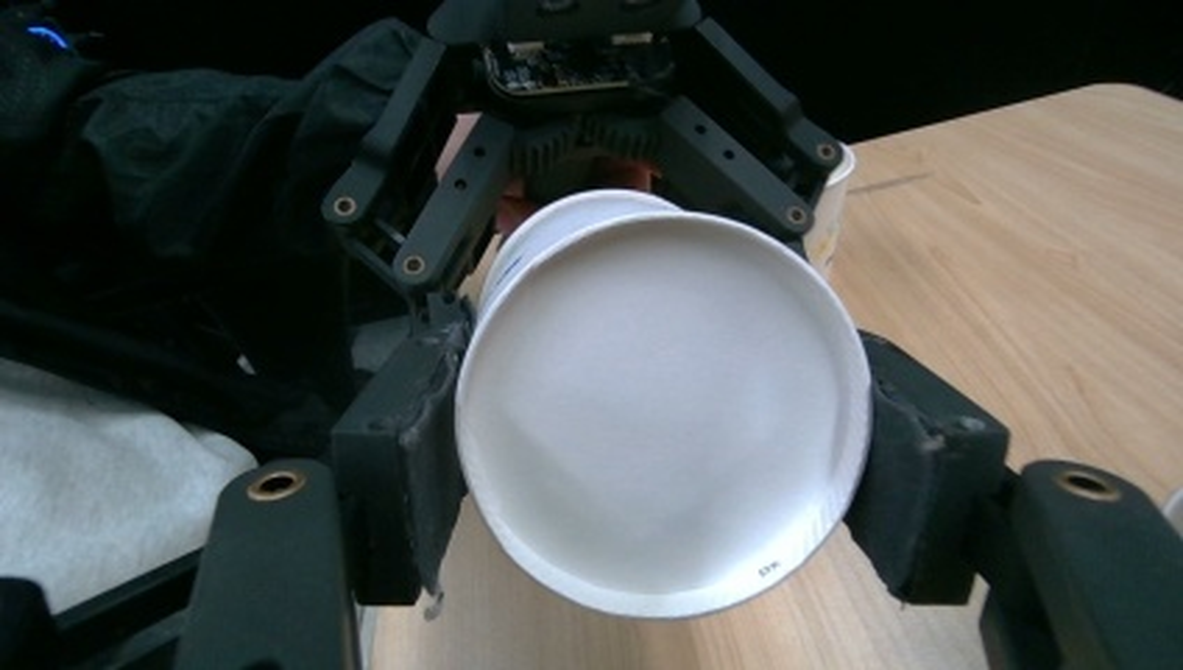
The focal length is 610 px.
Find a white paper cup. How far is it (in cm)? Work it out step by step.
Location: (662, 395)
Edge pixels: (608, 612), (717, 219)
Apparent span = √((717 - 608)² + (612 - 219)²) = 408 px
Real span ≈ 5.4 cm
Distance = focal length × real span / apparent span = 610 × 5.4 / 408 = 8.1 cm
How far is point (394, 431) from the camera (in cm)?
6.9
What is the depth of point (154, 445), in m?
0.281
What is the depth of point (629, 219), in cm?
7.7
